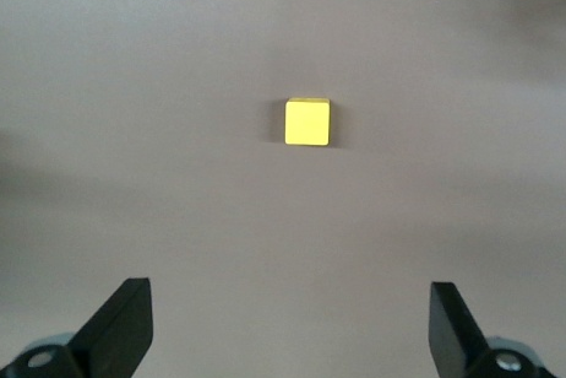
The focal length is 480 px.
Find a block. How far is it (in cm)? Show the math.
Position in the image: (306, 124)
Edges: (285, 120), (331, 123)
Size in pixels = √((331 - 285)² + (123 - 120)²) = 46 px
True size ≈ 5.3 cm
Depth = focal length · true size / size in pixels = 480 · 5.3 / 46 = 55.3 cm
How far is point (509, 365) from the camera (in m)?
0.10
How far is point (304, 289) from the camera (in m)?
0.63
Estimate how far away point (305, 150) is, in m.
0.60
